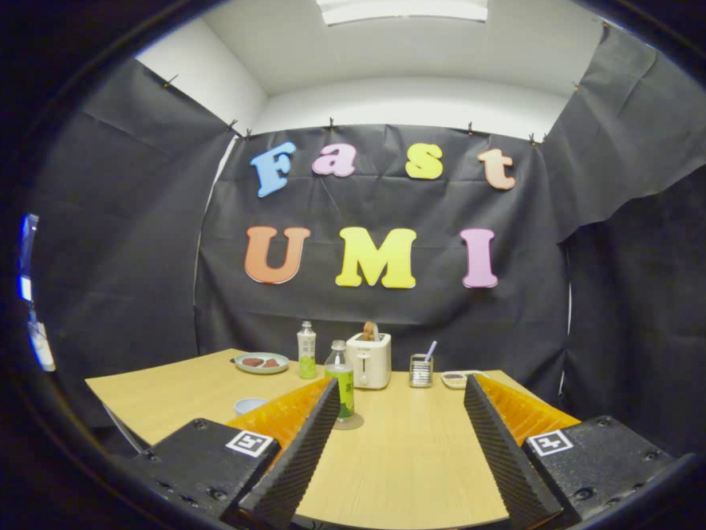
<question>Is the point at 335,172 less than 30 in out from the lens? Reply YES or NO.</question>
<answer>NO.</answer>
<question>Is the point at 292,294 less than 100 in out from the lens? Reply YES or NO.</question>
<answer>YES.</answer>
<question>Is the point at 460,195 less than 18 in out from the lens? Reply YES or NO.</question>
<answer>NO.</answer>
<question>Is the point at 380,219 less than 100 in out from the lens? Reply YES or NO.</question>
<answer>YES.</answer>
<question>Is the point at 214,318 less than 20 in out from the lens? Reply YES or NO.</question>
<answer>NO.</answer>
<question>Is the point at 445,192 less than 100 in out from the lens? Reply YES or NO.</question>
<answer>YES.</answer>
